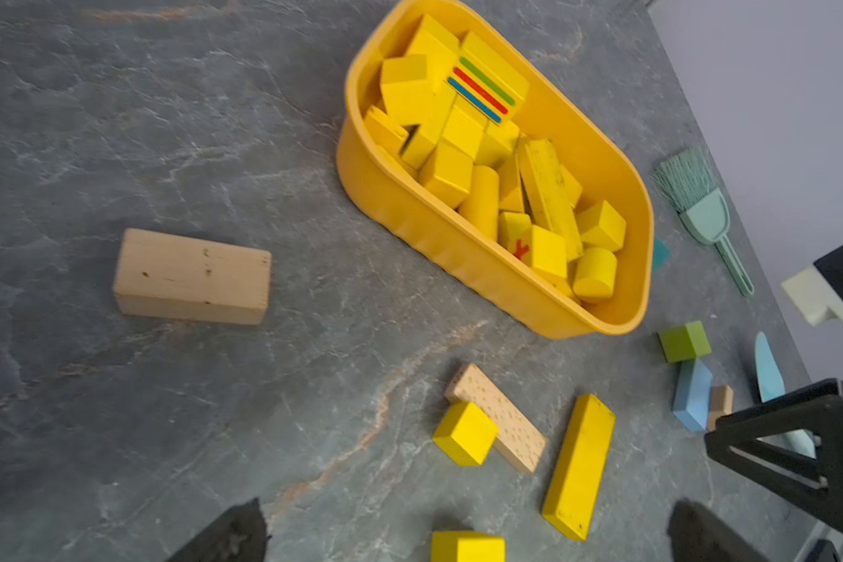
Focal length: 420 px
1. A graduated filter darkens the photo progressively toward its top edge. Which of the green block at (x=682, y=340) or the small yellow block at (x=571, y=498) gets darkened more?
the green block
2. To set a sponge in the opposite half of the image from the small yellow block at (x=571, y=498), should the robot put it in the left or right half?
left
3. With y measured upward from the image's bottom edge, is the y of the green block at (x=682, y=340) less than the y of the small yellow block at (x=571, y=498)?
no
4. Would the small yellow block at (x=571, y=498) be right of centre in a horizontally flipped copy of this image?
no
